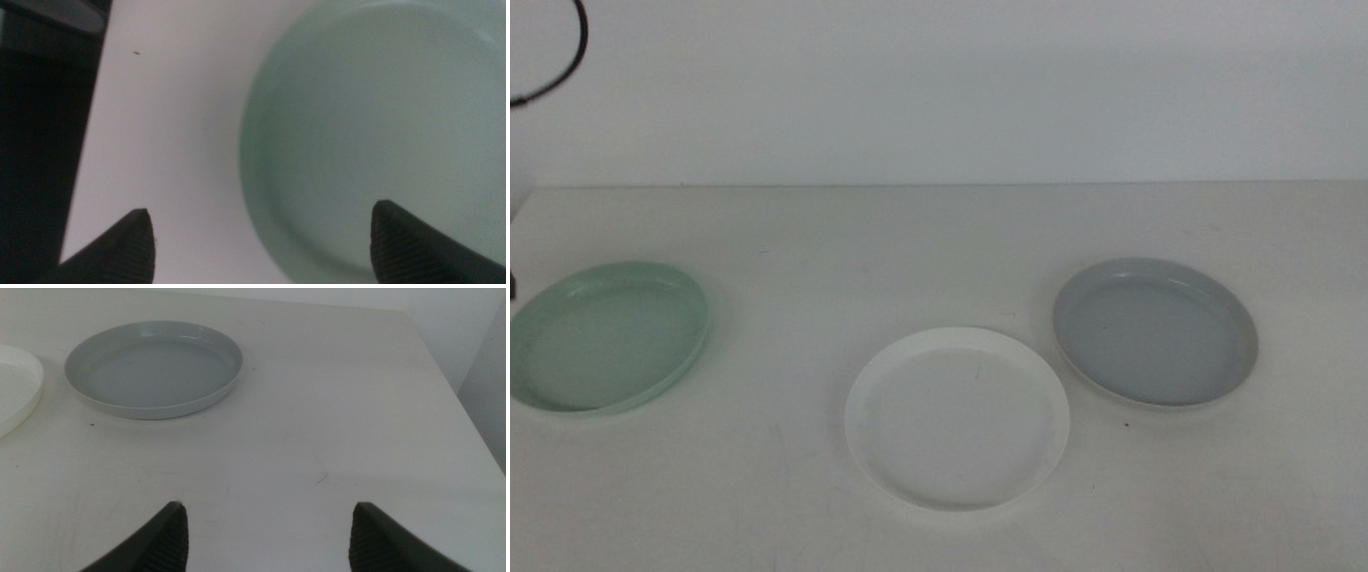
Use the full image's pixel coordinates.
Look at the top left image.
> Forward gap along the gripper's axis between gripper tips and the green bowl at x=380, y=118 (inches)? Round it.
4 inches
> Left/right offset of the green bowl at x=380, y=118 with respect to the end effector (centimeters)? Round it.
right 7 centimeters
